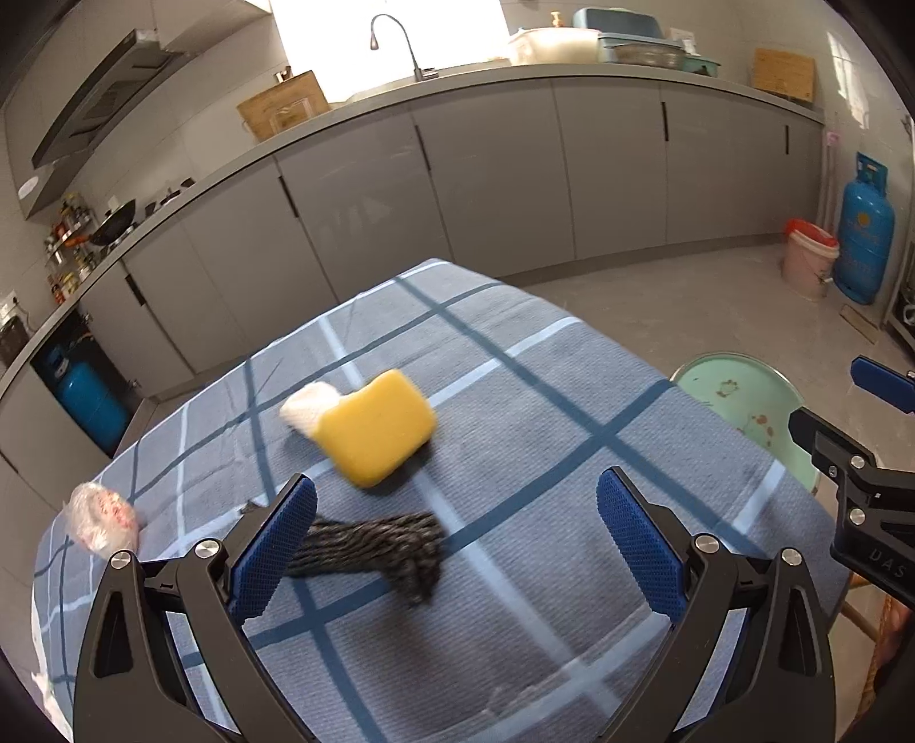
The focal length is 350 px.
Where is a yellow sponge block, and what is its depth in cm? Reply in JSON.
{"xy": [379, 424], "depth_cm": 21.0}
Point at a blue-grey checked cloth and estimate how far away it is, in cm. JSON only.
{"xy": [538, 630], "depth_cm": 13.6}
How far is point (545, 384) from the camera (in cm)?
25.1
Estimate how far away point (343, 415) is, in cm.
20.5
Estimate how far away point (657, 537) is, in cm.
7.0
